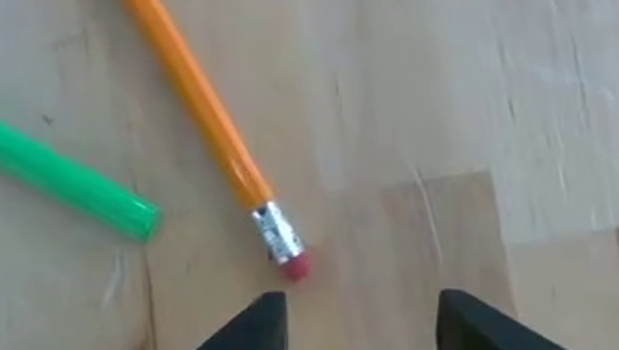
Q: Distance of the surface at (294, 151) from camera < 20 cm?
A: yes
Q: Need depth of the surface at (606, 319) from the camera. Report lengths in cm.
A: 15.2
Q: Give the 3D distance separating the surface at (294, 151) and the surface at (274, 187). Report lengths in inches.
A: 0.4
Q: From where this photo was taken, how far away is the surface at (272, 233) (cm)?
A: 14.6
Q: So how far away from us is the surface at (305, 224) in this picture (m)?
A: 0.150
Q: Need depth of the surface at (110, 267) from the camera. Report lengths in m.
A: 0.145
